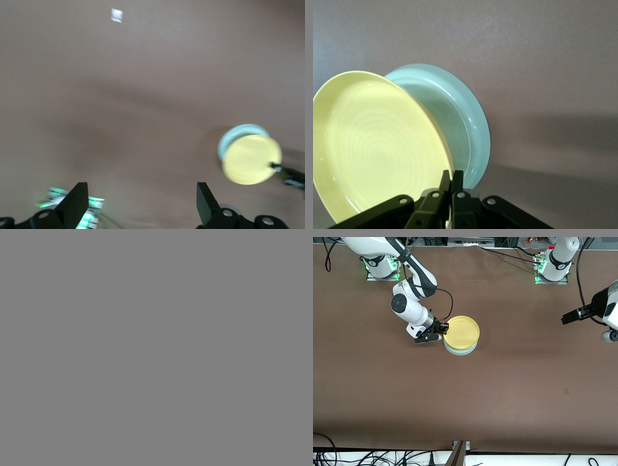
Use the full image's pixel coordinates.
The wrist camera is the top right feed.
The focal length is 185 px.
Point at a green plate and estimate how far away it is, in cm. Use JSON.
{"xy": [456, 120], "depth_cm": 20.6}
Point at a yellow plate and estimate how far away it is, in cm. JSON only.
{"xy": [370, 148], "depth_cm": 18.9}
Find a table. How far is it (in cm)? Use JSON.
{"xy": [551, 57], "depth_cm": 17.0}
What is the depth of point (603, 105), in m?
0.16
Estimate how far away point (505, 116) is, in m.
0.20
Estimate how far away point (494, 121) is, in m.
0.20
